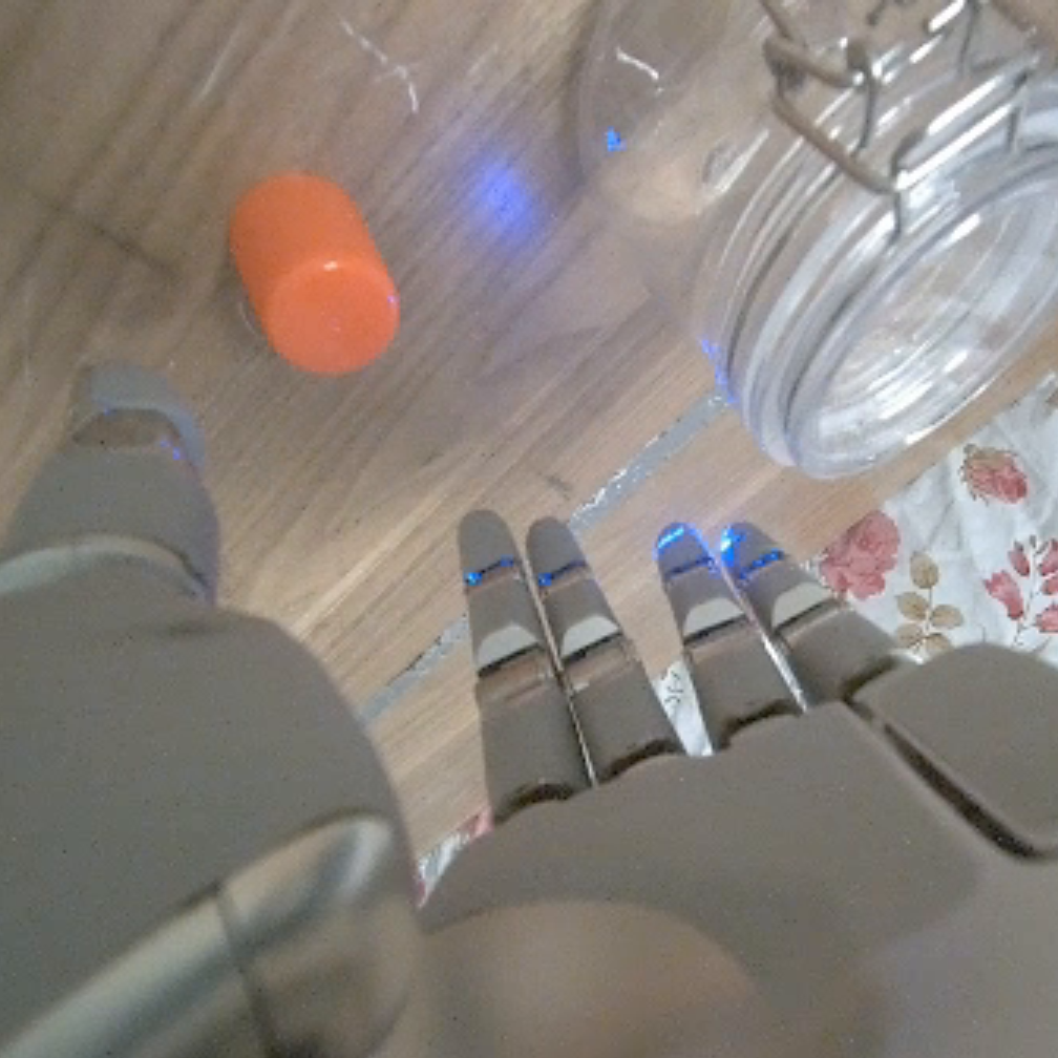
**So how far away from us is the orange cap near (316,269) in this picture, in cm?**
13.1 cm

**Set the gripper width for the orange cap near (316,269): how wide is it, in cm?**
2.5 cm

